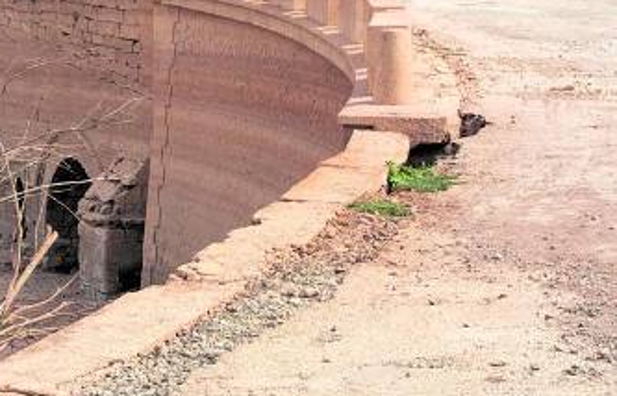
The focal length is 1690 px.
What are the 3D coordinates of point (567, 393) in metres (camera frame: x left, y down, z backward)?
(-0.90, 0.68, -5.95)

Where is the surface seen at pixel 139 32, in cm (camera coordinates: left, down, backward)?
(204, -200, -2031)

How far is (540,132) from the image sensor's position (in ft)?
35.8

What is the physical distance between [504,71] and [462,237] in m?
5.68

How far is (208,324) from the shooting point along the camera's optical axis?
274 inches

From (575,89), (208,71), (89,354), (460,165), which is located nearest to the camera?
(89,354)

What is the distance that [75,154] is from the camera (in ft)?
71.1

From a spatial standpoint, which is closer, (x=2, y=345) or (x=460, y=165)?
(x=2, y=345)

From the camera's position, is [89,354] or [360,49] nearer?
[89,354]

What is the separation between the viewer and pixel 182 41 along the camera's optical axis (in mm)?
19128

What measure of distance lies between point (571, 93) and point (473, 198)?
3.66 meters

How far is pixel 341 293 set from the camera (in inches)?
292

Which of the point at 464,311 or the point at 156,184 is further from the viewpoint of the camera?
the point at 156,184

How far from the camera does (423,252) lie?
807 centimetres

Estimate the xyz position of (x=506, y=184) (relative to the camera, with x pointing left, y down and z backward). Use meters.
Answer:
(-1.10, -0.08, -9.45)

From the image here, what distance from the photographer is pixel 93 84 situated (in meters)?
21.5

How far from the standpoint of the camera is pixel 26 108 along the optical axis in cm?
2324

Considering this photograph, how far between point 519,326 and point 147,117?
44.7 ft

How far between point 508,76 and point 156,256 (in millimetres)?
7229

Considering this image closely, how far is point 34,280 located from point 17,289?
46.4ft

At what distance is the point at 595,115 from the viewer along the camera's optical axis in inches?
453

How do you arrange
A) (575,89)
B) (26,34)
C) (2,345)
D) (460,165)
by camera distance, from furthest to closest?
(26,34)
(575,89)
(460,165)
(2,345)

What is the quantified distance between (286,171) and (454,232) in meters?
7.92
